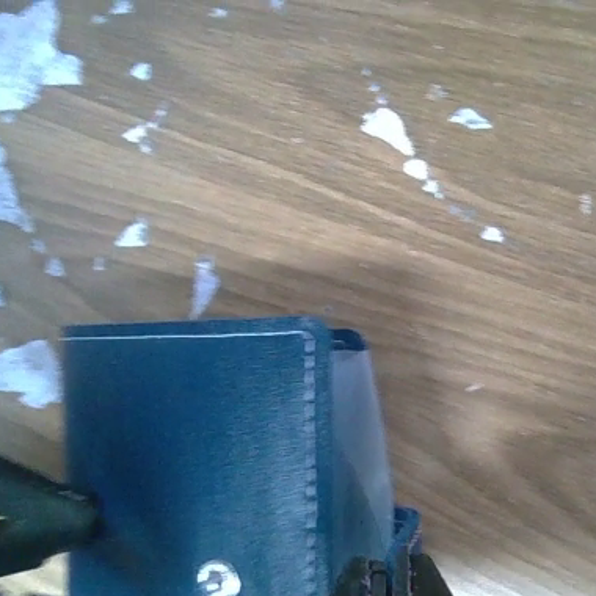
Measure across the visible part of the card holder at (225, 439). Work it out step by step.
Actual size ≈ 7.1 cm
Opposite edges: (101, 536), (418, 532)
Size in pixels = √((418 - 101)² + (536 - 532)²) = 317 px
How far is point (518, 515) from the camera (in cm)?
13.7
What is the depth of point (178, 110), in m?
0.154
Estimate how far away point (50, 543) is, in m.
0.136
